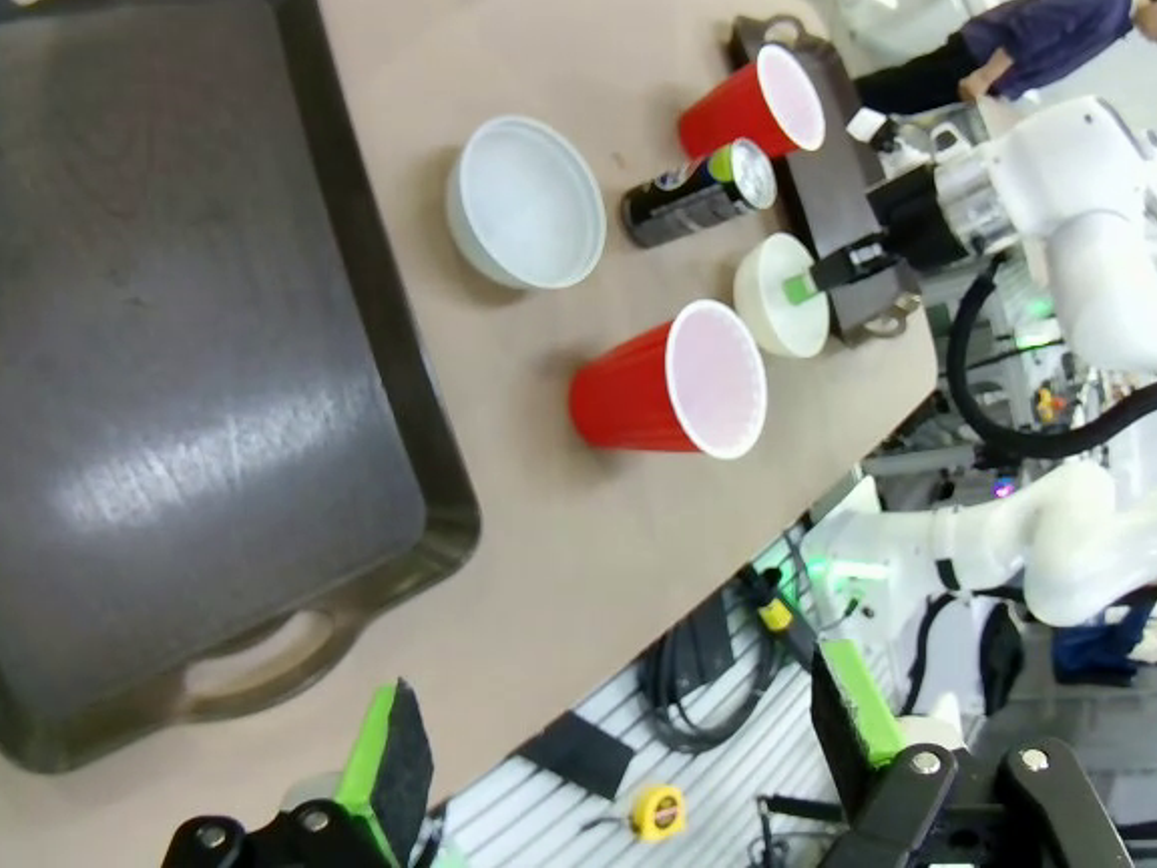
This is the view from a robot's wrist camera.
Prompt: Determine whether the can seen at (726, 185) is wider than 0.07 m. Answer yes or no.
Response: No.

Prompt: In terms of depth, which comes first from the camera: the red cup seen at (770, 103) or the bowl seen at (525, 199)?
Response: bowl

